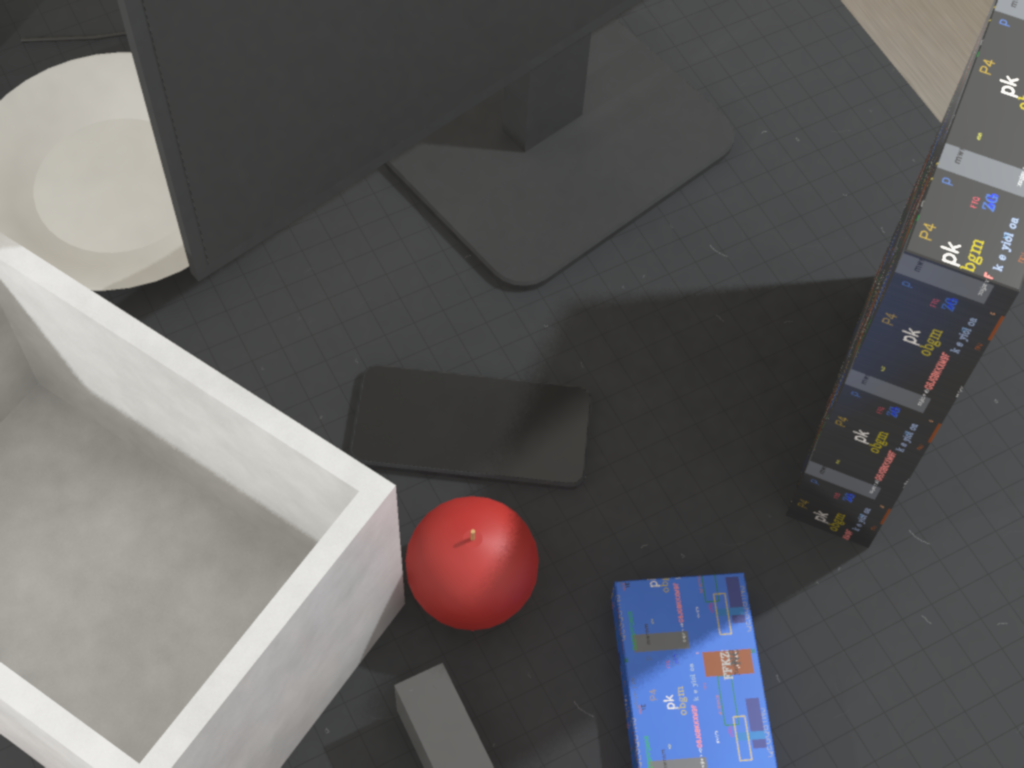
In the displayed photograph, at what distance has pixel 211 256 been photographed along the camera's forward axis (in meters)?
0.924

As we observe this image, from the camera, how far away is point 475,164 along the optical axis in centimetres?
111.2

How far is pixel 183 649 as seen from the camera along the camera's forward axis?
36.95 inches

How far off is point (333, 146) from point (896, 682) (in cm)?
46.8

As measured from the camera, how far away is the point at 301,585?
2.570 feet

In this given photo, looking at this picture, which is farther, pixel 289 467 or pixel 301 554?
pixel 301 554

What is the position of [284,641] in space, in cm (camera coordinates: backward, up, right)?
(-78.7, -13.0, -11.5)

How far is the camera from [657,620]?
0.933m

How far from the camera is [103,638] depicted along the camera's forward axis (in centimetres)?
94.0

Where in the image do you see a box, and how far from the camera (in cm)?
[928, 297], 75.4 cm

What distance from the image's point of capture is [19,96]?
1.113m

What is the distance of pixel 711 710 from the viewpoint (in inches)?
35.73

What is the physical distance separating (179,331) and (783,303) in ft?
1.352

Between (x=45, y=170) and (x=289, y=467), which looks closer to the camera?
(x=289, y=467)

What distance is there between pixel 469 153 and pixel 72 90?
0.291 meters

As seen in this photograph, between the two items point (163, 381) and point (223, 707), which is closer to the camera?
point (223, 707)

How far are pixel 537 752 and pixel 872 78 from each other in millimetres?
576

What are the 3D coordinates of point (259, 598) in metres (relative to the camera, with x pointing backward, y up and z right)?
(-0.956, -0.131, -0.155)
